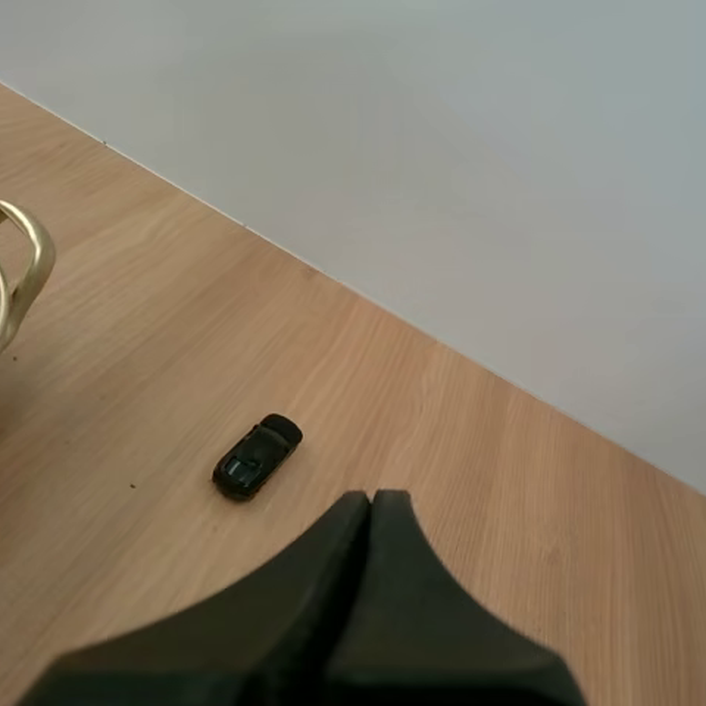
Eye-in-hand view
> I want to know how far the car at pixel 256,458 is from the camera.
33.0 cm or so.
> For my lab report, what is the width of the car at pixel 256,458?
Something like 2.7 cm.
